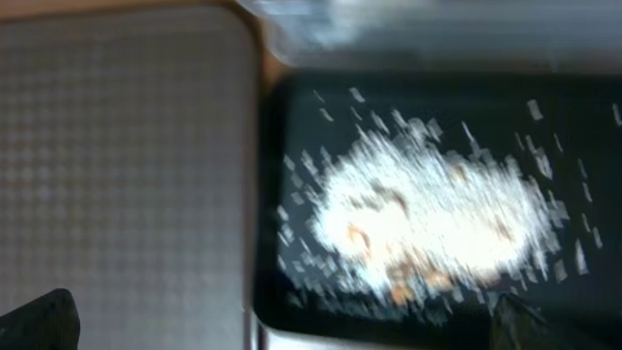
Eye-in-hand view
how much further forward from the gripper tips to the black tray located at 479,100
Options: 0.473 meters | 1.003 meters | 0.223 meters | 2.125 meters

0.223 meters

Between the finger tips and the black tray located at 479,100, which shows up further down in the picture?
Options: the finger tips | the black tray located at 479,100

the finger tips

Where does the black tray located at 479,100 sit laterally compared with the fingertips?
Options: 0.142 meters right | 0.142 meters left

0.142 meters right

